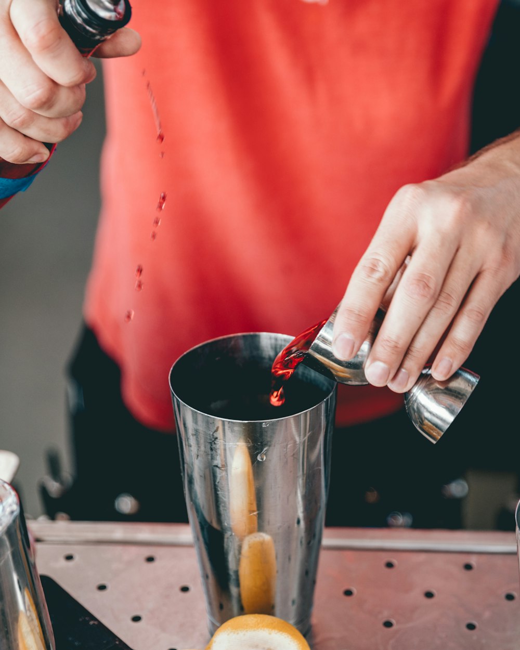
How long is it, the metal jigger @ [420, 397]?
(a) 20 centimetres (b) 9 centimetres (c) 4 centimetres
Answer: b
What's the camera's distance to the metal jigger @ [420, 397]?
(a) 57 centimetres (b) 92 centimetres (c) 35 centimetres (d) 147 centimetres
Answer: a
